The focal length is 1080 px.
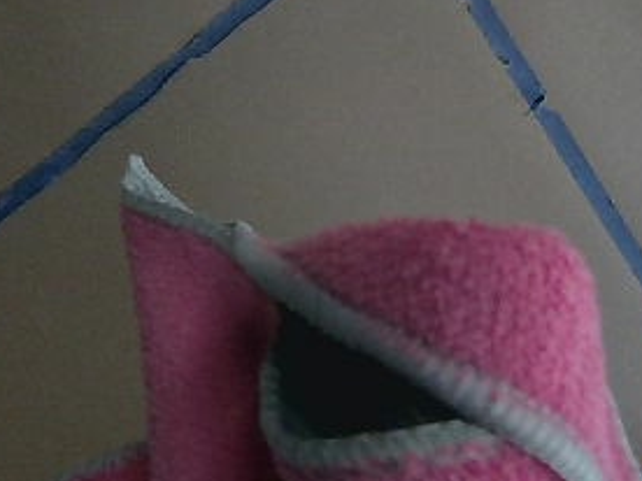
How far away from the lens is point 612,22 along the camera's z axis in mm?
462

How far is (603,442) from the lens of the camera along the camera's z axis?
0.150 meters

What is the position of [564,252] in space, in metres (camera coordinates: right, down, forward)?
(0.033, 0.002, 0.148)

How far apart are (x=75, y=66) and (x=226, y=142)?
2.63 inches

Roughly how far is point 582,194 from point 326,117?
0.478ft

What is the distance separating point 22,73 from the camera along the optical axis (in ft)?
1.215

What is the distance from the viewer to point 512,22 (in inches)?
17.34

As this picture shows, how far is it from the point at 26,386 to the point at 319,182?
0.138 m

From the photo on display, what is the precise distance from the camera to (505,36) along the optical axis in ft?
1.454

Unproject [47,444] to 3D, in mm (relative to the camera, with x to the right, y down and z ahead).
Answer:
(-109, 81, 451)

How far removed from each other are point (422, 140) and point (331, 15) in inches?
2.92

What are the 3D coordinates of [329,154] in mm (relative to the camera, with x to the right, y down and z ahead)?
(3, -35, 436)

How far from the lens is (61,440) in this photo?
0.452m

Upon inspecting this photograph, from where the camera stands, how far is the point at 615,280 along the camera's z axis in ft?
1.776

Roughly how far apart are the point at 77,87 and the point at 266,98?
0.235 feet

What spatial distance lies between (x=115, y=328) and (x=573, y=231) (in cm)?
21.9

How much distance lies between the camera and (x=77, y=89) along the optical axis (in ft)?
1.250

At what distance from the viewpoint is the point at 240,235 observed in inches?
6.36
